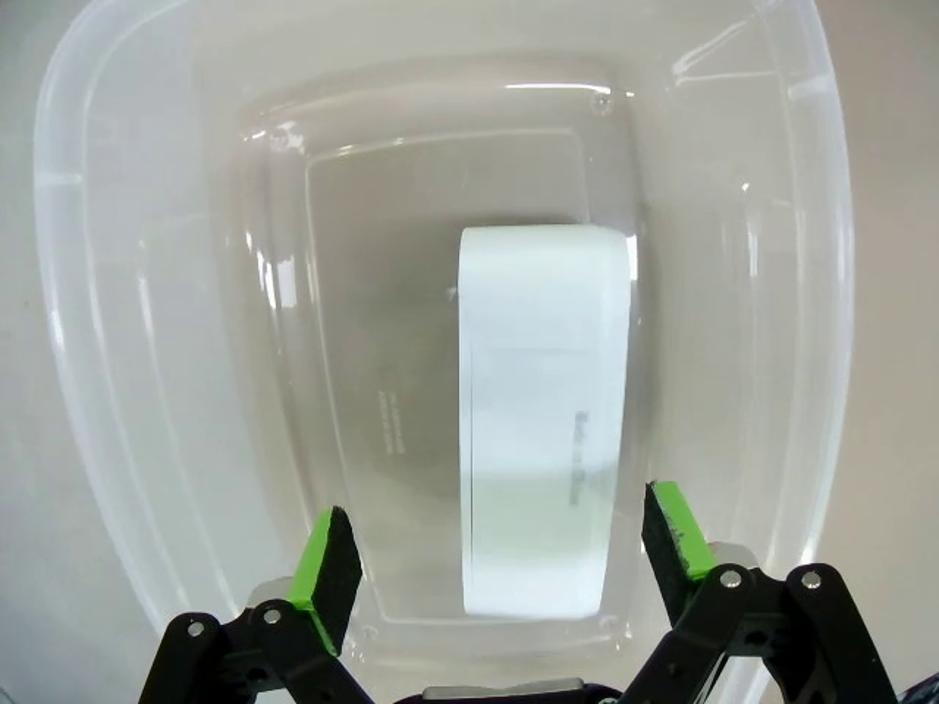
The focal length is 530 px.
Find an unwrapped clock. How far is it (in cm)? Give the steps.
Pixel: (543, 442)
Edges: (459, 422), (622, 422)
Apparent size = 622 - 459 = 163 px
Real size ≈ 4.6 cm
Depth = focal length · real size / apparent size = 530 · 4.6 / 163 = 15.0 cm
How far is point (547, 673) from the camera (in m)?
0.267
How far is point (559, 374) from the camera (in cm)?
14.3
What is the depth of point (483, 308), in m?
0.141
